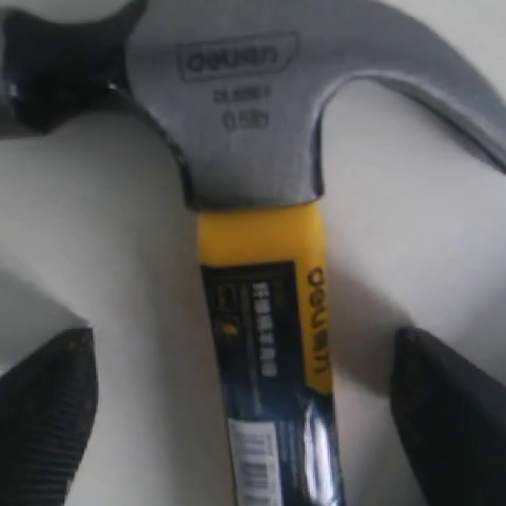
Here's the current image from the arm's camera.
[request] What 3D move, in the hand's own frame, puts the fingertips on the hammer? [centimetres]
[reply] Head 0.3 cm to the left, 6.5 cm up and 1.5 cm back.
